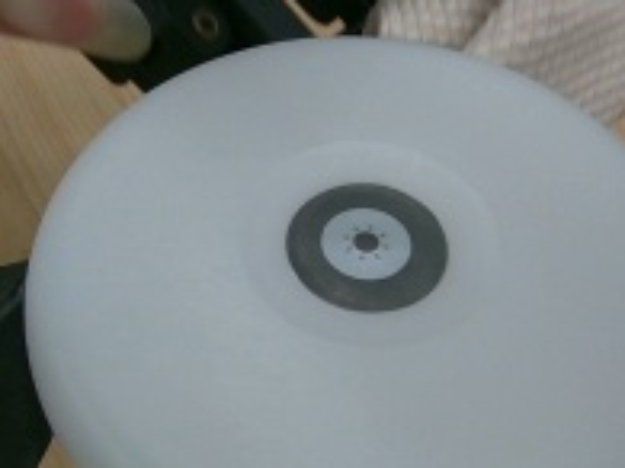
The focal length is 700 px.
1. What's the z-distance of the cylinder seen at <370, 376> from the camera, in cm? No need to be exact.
6 cm
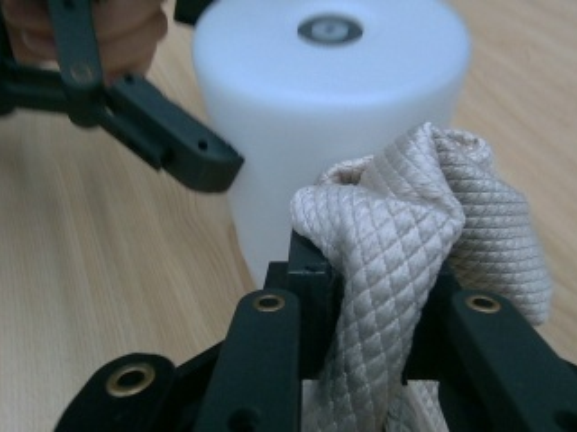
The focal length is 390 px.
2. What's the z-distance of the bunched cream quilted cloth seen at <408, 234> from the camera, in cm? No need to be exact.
7 cm
